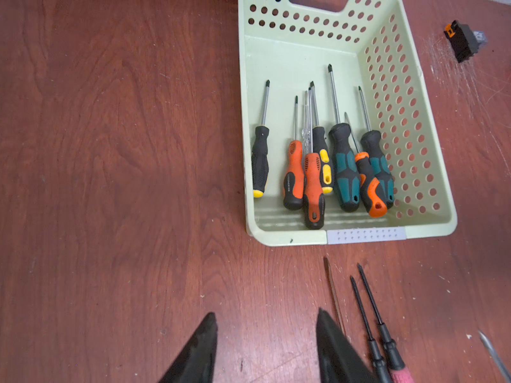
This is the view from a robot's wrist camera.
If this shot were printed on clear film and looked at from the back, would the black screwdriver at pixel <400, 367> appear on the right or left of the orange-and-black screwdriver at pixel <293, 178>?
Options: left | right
left
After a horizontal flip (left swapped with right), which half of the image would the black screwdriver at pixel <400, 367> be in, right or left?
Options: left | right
left
